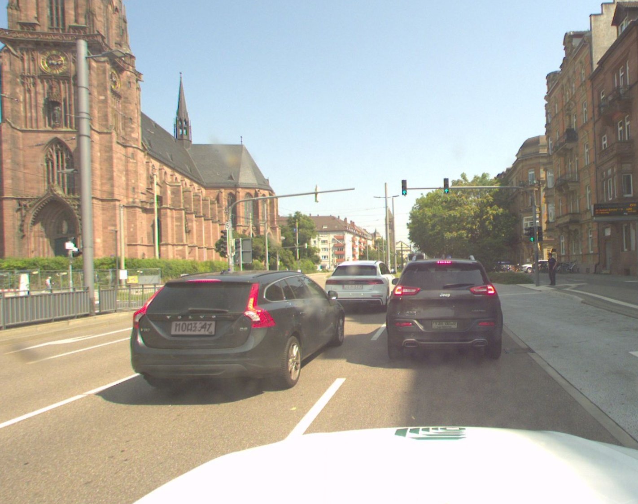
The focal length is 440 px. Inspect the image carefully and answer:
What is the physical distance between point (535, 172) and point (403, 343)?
58.4m

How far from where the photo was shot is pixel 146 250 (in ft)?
252

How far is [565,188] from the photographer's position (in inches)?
1424

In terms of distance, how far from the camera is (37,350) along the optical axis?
36.2 ft

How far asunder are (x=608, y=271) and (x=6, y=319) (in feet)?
108

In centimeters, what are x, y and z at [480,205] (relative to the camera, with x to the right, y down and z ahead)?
(2361, -670, 5971)

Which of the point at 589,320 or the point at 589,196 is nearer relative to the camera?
the point at 589,320

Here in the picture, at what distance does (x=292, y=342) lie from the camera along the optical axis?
5.37 meters

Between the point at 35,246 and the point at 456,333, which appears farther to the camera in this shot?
the point at 35,246

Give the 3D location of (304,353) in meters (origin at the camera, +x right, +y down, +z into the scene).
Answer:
(-0.12, 1.40, 6.28)

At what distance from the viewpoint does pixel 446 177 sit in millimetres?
22418

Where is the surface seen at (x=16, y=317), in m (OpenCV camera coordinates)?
(-7.49, 1.71, 13.58)

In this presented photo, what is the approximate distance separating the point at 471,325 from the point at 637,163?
84.3 ft

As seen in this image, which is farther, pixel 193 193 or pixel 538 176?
pixel 193 193

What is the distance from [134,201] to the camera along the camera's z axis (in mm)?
74555

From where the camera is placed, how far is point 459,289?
20.0 ft

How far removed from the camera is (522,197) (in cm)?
5627

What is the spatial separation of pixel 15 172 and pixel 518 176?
220 feet

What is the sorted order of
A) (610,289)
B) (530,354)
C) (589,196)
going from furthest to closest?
(589,196), (610,289), (530,354)

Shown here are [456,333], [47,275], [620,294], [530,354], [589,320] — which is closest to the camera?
[456,333]

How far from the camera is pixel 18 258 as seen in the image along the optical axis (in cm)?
5581

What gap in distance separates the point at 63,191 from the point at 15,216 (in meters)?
5.89

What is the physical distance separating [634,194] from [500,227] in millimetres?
35219
